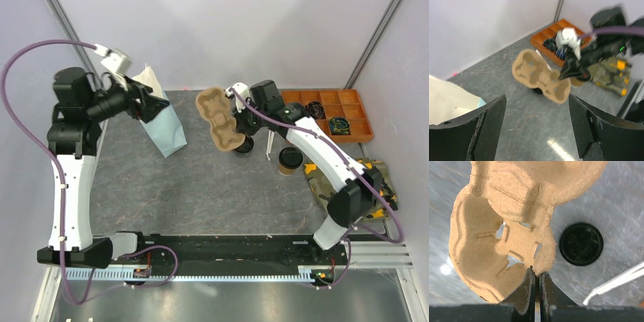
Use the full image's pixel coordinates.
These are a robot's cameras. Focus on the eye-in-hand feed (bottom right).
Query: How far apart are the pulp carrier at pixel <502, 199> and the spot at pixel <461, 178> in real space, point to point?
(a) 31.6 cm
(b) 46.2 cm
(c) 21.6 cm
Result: a
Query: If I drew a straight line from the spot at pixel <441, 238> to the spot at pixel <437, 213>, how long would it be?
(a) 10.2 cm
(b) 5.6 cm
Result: b
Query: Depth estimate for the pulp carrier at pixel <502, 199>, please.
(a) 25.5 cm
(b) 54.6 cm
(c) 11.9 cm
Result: c
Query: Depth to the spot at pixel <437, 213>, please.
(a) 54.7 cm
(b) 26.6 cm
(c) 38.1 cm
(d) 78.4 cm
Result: c
